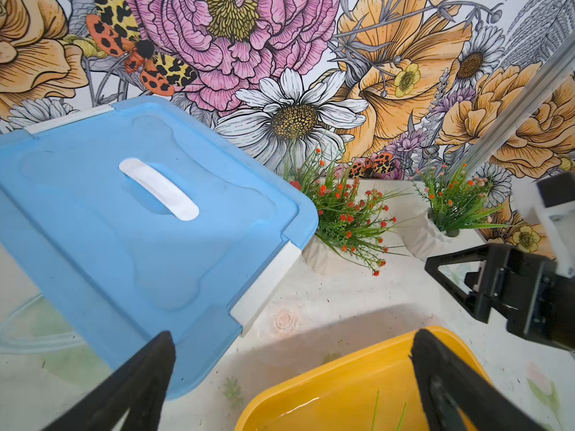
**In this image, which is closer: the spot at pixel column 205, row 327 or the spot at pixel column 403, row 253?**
spot at pixel column 205, row 327

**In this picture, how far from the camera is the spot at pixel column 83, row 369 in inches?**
12.3

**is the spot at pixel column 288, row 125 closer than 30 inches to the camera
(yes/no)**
Yes.

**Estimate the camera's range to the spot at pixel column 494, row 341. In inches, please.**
18.0

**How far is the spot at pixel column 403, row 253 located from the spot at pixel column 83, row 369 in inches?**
22.5

